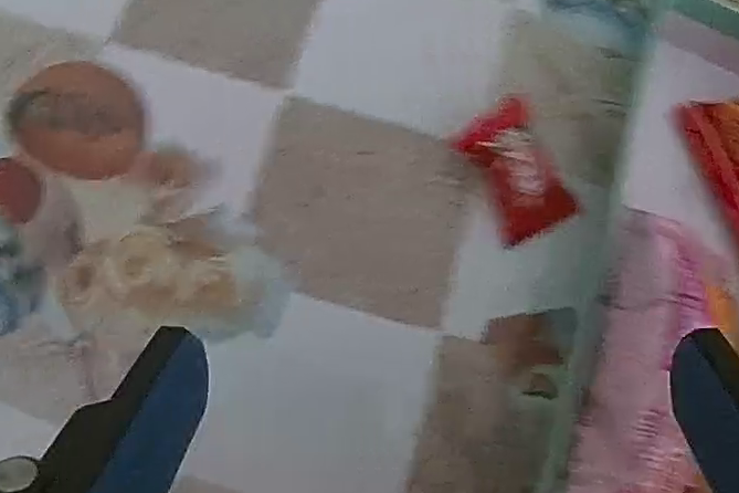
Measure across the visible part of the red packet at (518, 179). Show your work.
Physical size ≈ 4.4 cm
Opposite edges: (483, 114), (547, 231)
Apparent size = sqrt((547 - 483)^2 + (231 - 114)^2) = 133 px
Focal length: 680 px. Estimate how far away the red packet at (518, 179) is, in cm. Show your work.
Depth = focal length * physical size / apparent size = 680 * 4.4 / 133 = 22.5 cm
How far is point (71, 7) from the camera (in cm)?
21.3
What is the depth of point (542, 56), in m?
0.242
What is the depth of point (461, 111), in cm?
22.7
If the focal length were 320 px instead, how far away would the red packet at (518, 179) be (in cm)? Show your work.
Depth = focal length * physical size / apparent size = 320 * 4.4 / 133 = 10.6 cm
